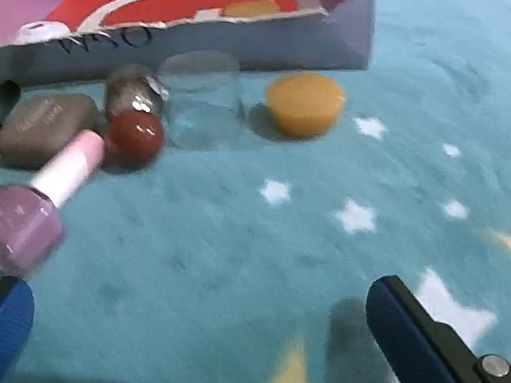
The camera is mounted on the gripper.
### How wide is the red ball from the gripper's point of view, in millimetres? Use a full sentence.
A gripper closing on the red ball needs an opening of about 26 millimetres.

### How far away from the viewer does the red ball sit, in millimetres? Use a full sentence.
From the look of it, the red ball is 174 millimetres from the camera.

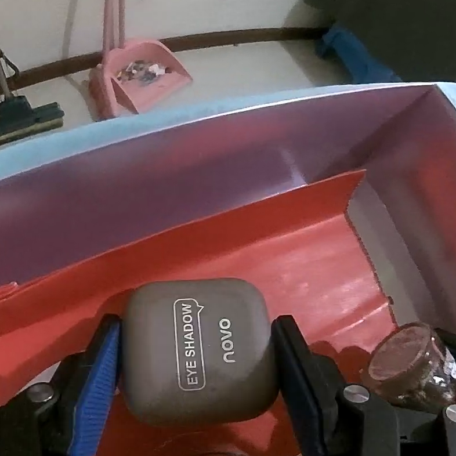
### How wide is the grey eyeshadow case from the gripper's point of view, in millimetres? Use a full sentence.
A gripper closing on the grey eyeshadow case needs an opening of about 45 millimetres.

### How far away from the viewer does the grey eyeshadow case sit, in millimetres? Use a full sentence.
From the look of it, the grey eyeshadow case is 103 millimetres from the camera.

